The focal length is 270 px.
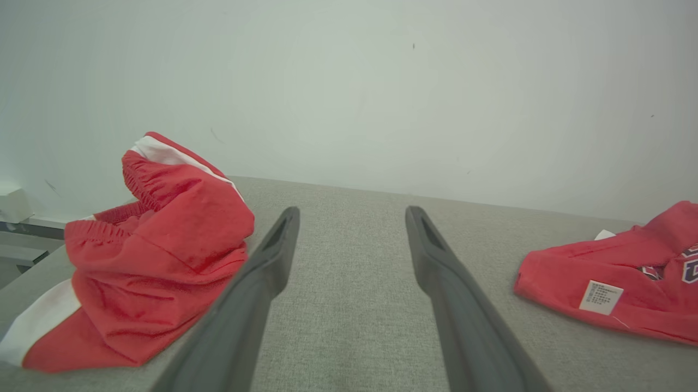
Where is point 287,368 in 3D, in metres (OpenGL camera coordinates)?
(-0.045, -0.116, -0.185)

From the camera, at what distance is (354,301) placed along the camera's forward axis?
0.238 metres

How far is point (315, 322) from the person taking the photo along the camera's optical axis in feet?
0.712

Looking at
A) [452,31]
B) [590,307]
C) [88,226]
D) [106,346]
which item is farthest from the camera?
[452,31]

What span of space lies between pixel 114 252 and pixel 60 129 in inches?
27.08

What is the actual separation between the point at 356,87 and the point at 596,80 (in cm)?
50.6

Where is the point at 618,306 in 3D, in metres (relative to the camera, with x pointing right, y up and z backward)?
(0.249, -0.092, -0.232)

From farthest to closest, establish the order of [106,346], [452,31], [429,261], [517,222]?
[452,31] → [517,222] → [106,346] → [429,261]

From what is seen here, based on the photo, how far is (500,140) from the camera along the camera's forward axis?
58.8 cm

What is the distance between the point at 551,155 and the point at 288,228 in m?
0.717

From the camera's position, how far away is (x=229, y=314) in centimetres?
6.5

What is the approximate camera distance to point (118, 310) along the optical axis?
18.2cm

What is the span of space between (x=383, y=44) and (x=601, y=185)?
0.631 meters

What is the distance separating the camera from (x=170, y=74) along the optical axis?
1.752 ft

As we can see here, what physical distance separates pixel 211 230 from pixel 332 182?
16.99 inches

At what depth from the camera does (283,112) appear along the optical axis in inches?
22.36

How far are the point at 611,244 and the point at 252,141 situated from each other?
0.636 metres

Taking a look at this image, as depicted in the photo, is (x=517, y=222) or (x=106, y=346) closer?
(x=106, y=346)

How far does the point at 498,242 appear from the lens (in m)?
0.348

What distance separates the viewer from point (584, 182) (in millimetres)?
629

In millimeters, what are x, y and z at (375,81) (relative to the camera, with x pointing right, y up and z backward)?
(52, 260, -539)

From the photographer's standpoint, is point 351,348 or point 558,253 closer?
point 351,348
